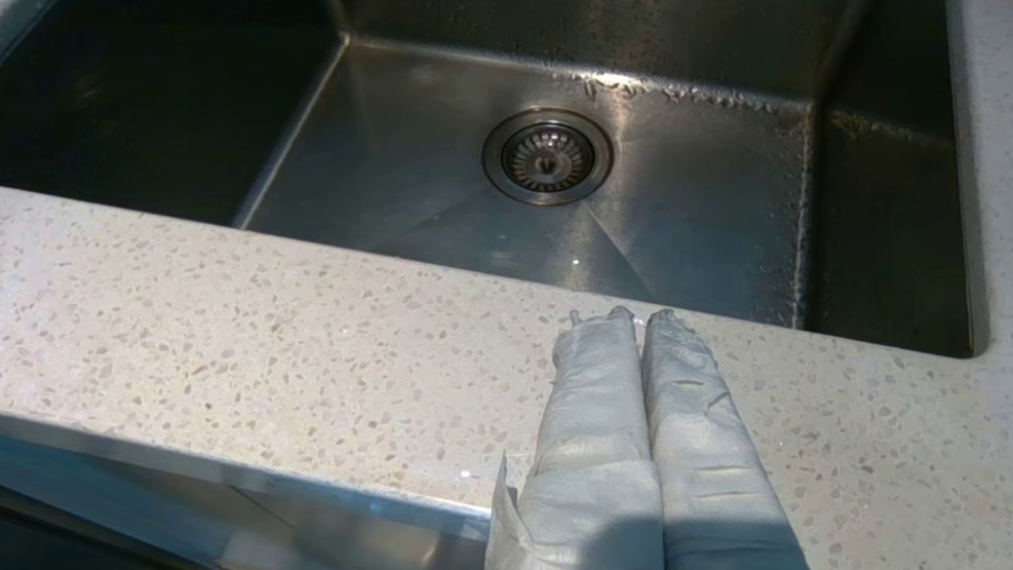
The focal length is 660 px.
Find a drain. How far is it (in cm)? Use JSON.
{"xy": [548, 147], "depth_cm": 60.4}
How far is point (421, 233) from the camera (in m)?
0.562
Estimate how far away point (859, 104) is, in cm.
50.3
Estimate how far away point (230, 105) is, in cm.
52.9
